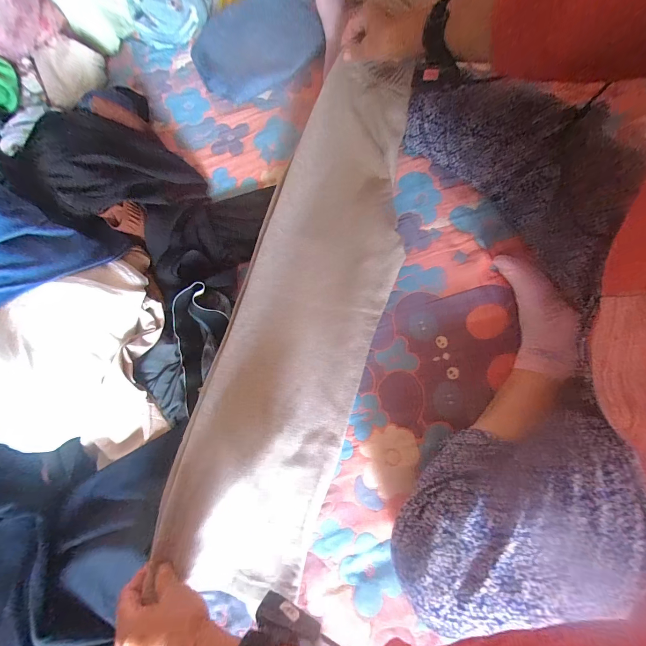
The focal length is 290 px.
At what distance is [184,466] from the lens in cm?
39.4

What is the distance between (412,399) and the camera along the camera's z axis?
483mm

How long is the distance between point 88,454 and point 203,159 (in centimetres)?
59.5

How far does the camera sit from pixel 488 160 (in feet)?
1.604

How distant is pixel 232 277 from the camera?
56.8 cm

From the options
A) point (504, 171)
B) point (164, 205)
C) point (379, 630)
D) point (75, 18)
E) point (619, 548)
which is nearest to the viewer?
point (619, 548)

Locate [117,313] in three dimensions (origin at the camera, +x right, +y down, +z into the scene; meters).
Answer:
(-0.315, -0.015, 0.452)

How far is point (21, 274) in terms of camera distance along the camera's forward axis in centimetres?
39.5

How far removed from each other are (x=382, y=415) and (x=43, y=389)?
1.599 feet

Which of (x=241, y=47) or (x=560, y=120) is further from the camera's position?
(x=241, y=47)

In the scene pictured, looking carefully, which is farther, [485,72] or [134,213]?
[134,213]

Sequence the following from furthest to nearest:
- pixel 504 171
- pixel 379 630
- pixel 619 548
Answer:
pixel 504 171
pixel 379 630
pixel 619 548

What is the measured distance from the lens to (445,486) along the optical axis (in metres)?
0.360

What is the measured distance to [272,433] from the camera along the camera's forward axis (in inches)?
17.65

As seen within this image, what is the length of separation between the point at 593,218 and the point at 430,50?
34.1 centimetres

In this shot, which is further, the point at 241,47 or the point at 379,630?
the point at 241,47

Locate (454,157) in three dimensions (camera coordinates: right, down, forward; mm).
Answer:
(239, -301, 537)

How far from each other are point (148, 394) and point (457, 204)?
2.071 ft

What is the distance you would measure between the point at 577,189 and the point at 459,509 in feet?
1.542

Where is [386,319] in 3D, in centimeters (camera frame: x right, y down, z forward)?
(11.3, -0.7, 52.0)

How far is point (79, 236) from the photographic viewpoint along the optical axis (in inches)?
18.35

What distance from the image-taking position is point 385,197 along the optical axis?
0.534m

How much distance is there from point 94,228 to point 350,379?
0.500 meters
